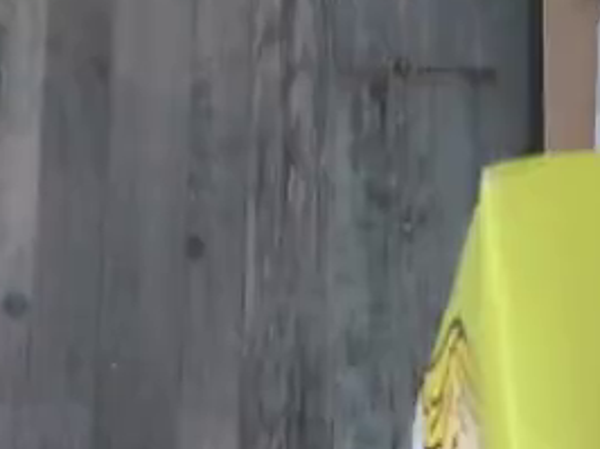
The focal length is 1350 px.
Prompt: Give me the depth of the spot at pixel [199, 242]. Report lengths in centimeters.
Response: 110

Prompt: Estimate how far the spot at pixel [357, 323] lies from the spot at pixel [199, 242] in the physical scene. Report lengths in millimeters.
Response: 143

